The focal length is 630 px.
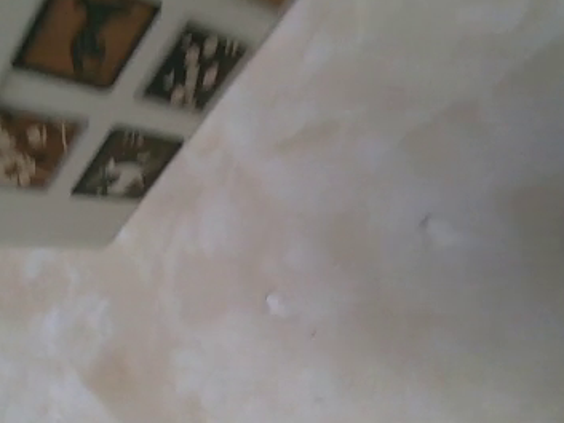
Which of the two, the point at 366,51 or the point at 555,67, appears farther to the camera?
the point at 366,51

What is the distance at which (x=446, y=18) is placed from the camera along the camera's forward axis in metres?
0.152

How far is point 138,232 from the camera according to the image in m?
0.211

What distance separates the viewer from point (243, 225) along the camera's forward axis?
184 millimetres

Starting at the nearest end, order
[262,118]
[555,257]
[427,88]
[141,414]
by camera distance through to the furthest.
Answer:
[555,257], [427,88], [262,118], [141,414]

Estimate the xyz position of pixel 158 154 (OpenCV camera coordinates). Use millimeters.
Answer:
(-38, -18, 196)

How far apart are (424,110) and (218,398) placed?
10.1 centimetres

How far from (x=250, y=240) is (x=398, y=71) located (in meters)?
0.062

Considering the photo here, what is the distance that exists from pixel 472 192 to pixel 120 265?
0.408 ft

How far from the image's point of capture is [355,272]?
0.528 feet

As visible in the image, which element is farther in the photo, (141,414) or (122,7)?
(141,414)

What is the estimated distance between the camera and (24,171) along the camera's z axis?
169 mm

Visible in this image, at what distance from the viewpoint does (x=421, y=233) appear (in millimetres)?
151

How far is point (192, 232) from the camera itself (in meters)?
0.196

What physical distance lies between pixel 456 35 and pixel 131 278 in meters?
0.128

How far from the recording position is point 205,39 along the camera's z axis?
0.552ft

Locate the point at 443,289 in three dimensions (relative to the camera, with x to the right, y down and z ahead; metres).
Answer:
(0.037, 0.018, 0.147)

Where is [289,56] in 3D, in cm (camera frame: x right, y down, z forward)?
(0.2, -4.3, 17.8)

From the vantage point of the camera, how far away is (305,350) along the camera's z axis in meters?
0.168

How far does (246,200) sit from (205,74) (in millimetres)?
38

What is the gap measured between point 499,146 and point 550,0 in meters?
0.032

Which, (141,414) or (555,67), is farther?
(141,414)

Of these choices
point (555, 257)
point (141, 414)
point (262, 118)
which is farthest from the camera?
point (141, 414)
